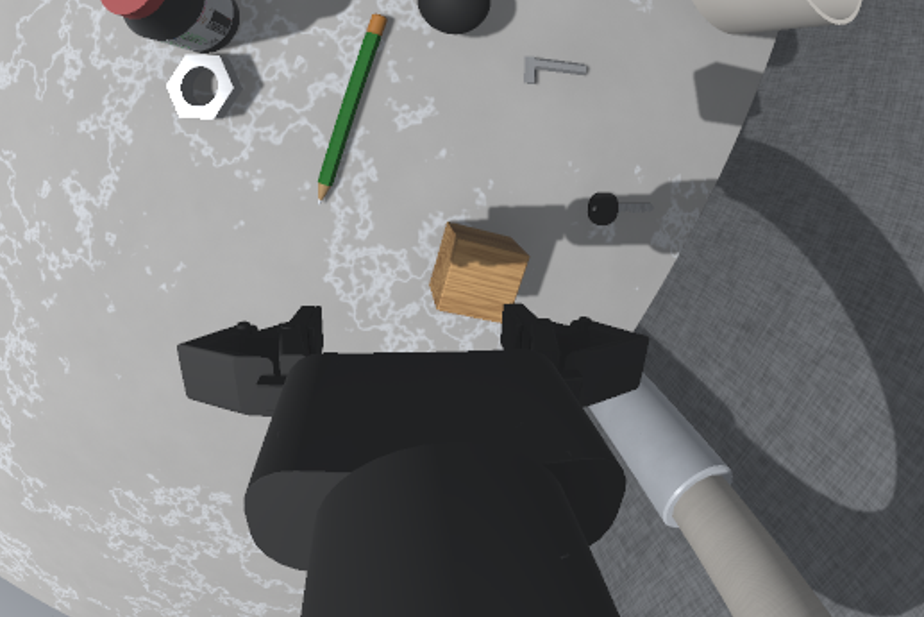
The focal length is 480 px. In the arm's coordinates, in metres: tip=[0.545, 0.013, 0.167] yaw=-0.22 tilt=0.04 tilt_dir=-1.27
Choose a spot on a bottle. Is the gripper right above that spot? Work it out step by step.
Bottle: pixel (168, 2)
Where the gripper would land: (396, 233)
Gap right in the picture ≈ -0.108 m
Gap up in the picture ≈ 0.134 m
Picture right, in the arm's axes = (cos(yaw), sin(yaw)) = (cos(-0.22), sin(-0.22)) = (0.976, -0.218)
Picture up, in the arm's axes = (-sin(yaw), cos(yaw)) = (0.218, 0.976)
Move = gap right * picture right + gap up * picture up = -0.108 * (0.976, -0.218) + 0.134 * (0.218, 0.976) = (-0.076, 0.154) m
Goal = tip + move = (0.545, 0.013) + (-0.076, 0.154) = (0.469, 0.167) m
Distance to move = sqrt((-0.076)^2 + 0.154^2) = 0.172 m
Lined up (within 0.02 m)? 0.172 >= 0.02, so no
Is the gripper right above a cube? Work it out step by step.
Cube: pixel (476, 272)
Where the gripper would land: (396, 233)
Gap right in the picture ≈ 0.044 m
Gap up in the picture ≈ -0.012 m
Picture right, in the arm's axes = (cos(yaw), sin(yaw)) = (cos(-0.22), sin(-0.22)) = (0.976, -0.218)
Picture up, in the arm's axes = (-sin(yaw), cos(yaw)) = (0.218, 0.976)
Move = gap right * picture right + gap up * picture up = 0.044 * (0.976, -0.218) + (-0.012) * (0.218, 0.976) = (0.040, -0.021) m
Goal = tip + move = (0.545, 0.013) + (0.040, -0.021) = (0.585, -0.008) m
Distance to move = sqrt(0.040^2 + (-0.021)^2) = 0.045 m
Lined up (within 0.02 m)? 0.045 >= 0.02, so no
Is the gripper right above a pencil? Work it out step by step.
Pencil: pixel (351, 104)
Where the gripper would land: (396, 233)
Gap right in the picture ≈ -0.028 m
Gap up in the picture ≈ 0.083 m
Picture right, in the arm's axes = (cos(yaw), sin(yaw)) = (cos(-0.22), sin(-0.22)) = (0.976, -0.218)
Picture up, in the arm's axes = (-sin(yaw), cos(yaw)) = (0.218, 0.976)
Move = gap right * picture right + gap up * picture up = -0.028 * (0.976, -0.218) + 0.083 * (0.218, 0.976) = (-0.009, 0.087) m
Goal = tip + move = (0.545, 0.013) + (-0.009, 0.087) = (0.536, 0.100) m
Distance to move = sqrt((-0.009)^2 + 0.087^2) = 0.087 m
Lined up (within 0.02 m)? 0.087 >= 0.02, so no
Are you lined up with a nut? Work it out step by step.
Nut: pixel (188, 77)
Where the gripper would land: (396, 233)
Gap right in the picture ≈ -0.129 m
Gap up in the picture ≈ 0.104 m
Picture right, in the arm's axes = (cos(yaw), sin(yaw)) = (cos(-0.22), sin(-0.22)) = (0.976, -0.218)
Picture up, in the arm's axes = (-sin(yaw), cos(yaw)) = (0.218, 0.976)
Move = gap right * picture right + gap up * picture up = -0.129 * (0.976, -0.218) + 0.104 * (0.218, 0.976) = (-0.103, 0.130) m
Goal = tip + move = (0.545, 0.013) + (-0.103, 0.130) = (0.442, 0.143) m
Distance to move = sqrt((-0.103)^2 + 0.130^2) = 0.166 m
Lined up (within 0.02 m)? 0.166 >= 0.02, so no
